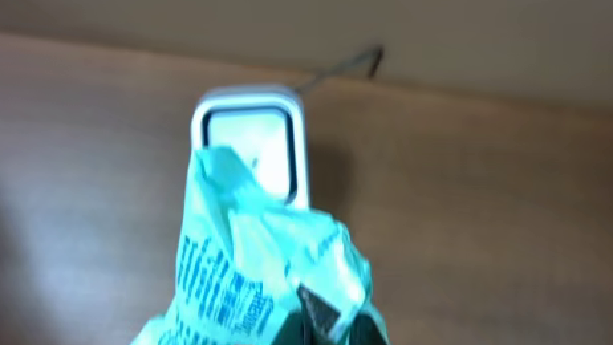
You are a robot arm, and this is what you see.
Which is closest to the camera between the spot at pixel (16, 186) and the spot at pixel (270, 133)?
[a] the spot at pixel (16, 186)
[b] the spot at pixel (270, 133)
[b] the spot at pixel (270, 133)
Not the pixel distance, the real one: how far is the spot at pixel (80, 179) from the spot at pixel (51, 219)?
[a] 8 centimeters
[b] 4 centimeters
[b] 4 centimeters
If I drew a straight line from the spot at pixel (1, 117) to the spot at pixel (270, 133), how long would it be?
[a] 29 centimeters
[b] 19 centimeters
[a] 29 centimeters
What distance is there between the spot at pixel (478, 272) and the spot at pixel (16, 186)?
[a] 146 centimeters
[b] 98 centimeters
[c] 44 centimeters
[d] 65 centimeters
[c] 44 centimeters
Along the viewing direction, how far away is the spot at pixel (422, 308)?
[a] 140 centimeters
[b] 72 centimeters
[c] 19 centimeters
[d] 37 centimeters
[d] 37 centimeters
